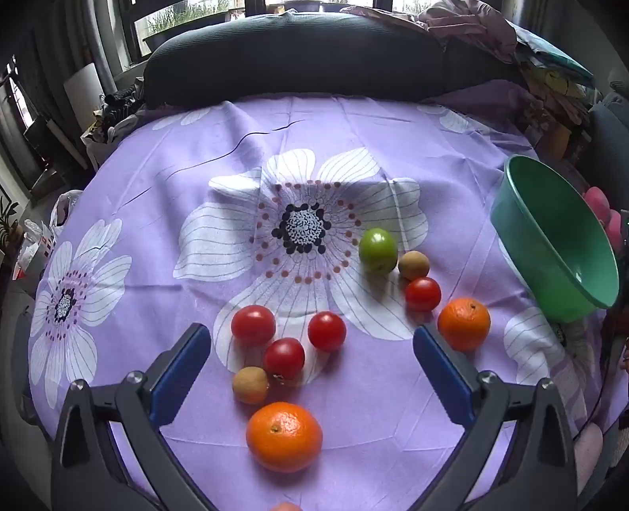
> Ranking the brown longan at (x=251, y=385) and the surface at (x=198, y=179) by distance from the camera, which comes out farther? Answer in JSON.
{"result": "surface at (x=198, y=179)"}
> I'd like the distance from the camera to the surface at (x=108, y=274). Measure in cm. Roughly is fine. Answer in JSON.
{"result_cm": 19}
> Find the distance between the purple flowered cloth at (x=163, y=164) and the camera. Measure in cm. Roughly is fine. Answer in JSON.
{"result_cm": 29}
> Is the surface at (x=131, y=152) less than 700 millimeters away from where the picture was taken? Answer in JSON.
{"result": true}
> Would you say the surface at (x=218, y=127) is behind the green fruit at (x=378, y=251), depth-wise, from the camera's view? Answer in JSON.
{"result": true}
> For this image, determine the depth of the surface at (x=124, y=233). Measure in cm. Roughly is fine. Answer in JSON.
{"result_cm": 22}
